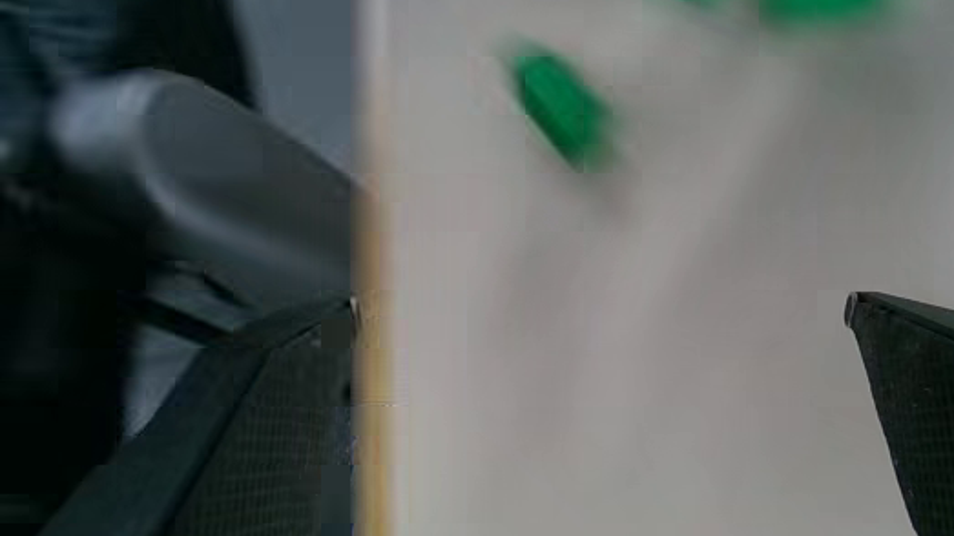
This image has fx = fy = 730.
1. Planning a pinch grasp on the small green block: how wide is it?
0.016 meters
